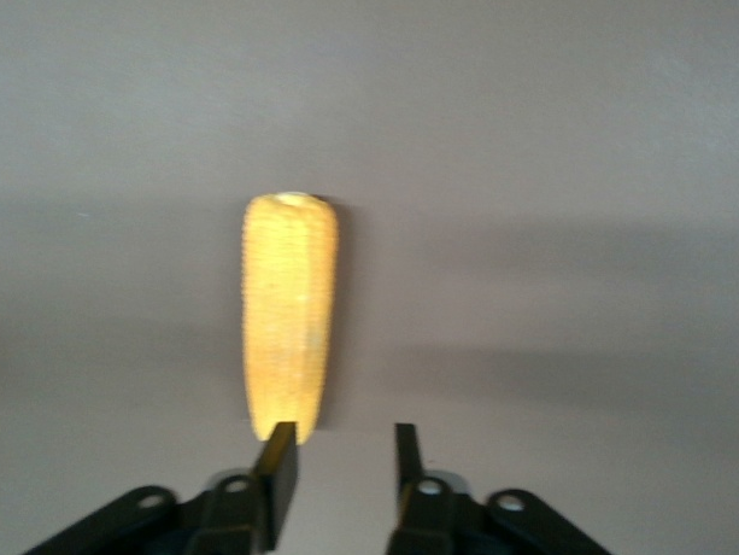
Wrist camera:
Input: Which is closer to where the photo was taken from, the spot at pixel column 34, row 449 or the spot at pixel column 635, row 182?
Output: The spot at pixel column 635, row 182
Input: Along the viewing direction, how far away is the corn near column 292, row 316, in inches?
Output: 10.3 inches
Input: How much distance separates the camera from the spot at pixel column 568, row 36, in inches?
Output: 9.8 inches
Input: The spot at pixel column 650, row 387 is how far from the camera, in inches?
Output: 11.4 inches
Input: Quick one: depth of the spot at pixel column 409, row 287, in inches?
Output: 11.4 inches
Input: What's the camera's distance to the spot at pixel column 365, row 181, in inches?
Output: 10.9 inches
